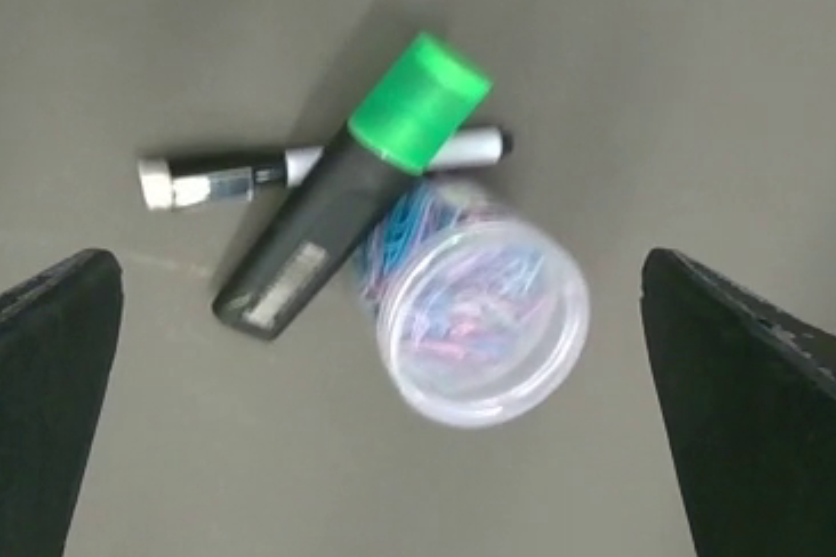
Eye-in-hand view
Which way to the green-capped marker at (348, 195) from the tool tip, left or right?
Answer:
Left, as far as I can tell.
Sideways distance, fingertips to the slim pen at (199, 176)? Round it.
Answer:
Just about 5cm left.
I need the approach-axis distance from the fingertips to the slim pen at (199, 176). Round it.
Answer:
Still 7cm.
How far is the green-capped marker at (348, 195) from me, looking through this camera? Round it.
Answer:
The depth is 25cm.
